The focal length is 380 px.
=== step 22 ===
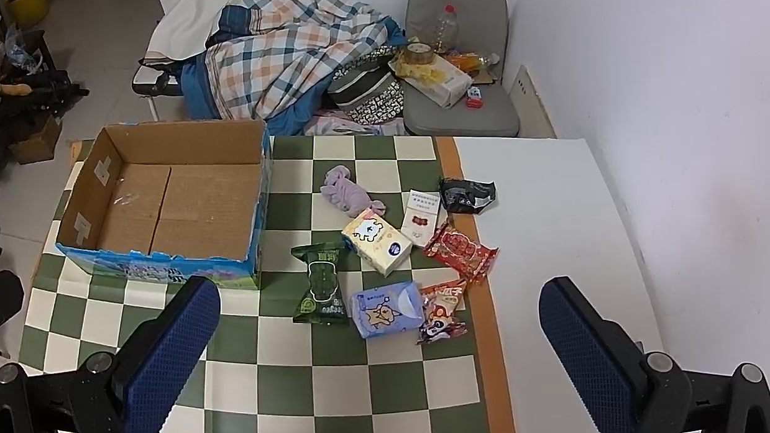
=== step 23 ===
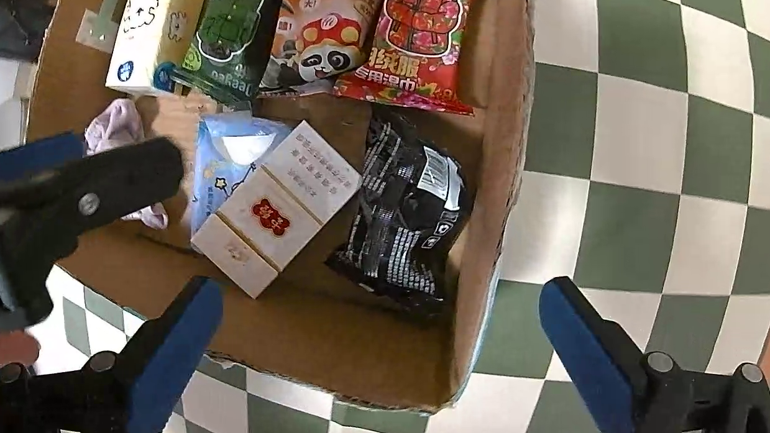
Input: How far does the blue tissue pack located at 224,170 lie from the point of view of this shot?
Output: 9.8 in
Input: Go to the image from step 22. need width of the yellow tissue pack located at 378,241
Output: 2.7 in
